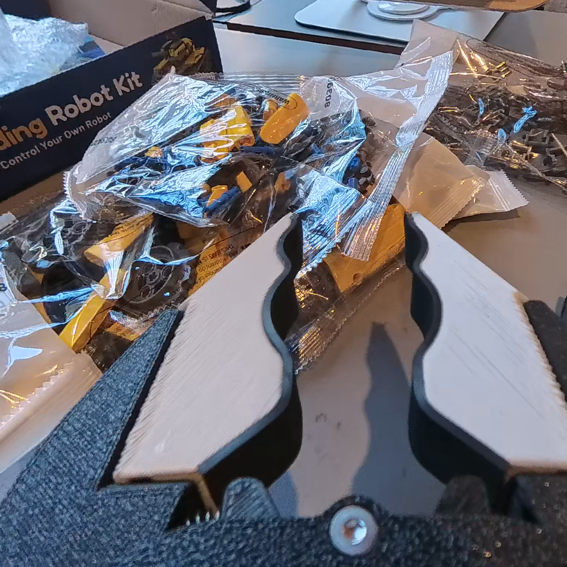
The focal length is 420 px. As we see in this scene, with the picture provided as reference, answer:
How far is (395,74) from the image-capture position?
0.736 ft

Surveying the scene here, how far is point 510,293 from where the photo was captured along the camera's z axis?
0.09m

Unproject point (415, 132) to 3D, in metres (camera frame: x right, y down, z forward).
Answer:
(0.066, -0.074, 0.195)

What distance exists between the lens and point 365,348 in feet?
0.68

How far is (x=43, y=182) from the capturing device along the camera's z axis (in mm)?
338

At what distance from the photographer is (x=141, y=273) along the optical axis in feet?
0.68

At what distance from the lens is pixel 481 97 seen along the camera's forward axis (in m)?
0.28

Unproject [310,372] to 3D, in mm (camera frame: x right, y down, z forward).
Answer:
(15, 42, 204)

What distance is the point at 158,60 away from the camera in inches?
14.06

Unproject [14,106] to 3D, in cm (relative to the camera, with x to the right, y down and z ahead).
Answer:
(-16.7, -11.6, 30.3)

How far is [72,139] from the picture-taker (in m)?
0.34

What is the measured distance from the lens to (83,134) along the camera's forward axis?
1.133 feet

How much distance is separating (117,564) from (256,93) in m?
0.23
